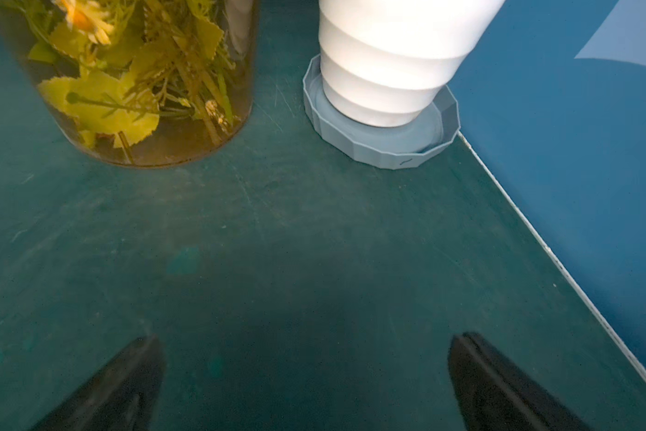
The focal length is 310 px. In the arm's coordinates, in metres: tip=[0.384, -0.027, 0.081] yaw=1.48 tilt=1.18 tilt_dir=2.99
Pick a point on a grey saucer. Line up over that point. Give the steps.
Grey saucer: at (399, 146)
Spot straight below the gripper: (285, 410)
Gap right in the picture ~ 0.088 m
Gap up in the picture ~ 0.175 m
Picture right, in the arm's axes = (cos(yaw), sin(yaw)) = (cos(1.48), sin(1.48)) = (0.091, 0.996)
Picture up, in the arm's axes = (-sin(yaw), cos(yaw)) = (-0.996, 0.091)
Move = gap right * picture right + gap up * picture up = 0.088 * (0.091, 0.996) + 0.175 * (-0.996, 0.091) = (-0.166, 0.104) m
Goal = tip + move = (0.384, -0.027) + (-0.166, 0.104) = (0.218, 0.077) m
Length of the move = sqrt((-0.166)**2 + 0.104**2) = 0.196 m
Lined up before moving (within 0.02 m)? 0.196 >= 0.02, so no
